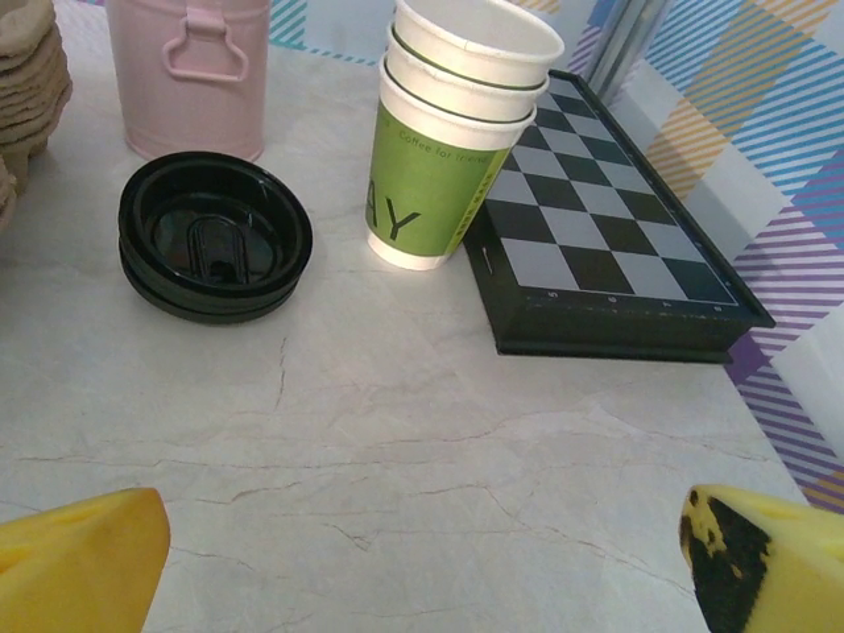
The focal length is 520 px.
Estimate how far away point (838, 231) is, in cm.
35.9
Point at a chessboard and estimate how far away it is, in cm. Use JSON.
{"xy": [594, 264], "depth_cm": 32.2}
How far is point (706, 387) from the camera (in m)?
0.337
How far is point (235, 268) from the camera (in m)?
0.262
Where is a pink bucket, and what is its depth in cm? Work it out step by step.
Pixel: (189, 56)
Edge pixels: (118, 80), (265, 80)
Apparent size = 265 - 118 = 147 px
True size: about 8.7 cm
Distance from the camera = focal length * true size / apparent size = 520 * 8.7 / 147 = 30.8 cm
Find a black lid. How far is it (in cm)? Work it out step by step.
Pixel: (215, 236)
Edge pixels: (120, 237), (311, 237)
Apparent size = 311 - 120 = 191 px
True size: about 8.9 cm
Distance from the camera = focal length * true size / apparent size = 520 * 8.9 / 191 = 24.2 cm
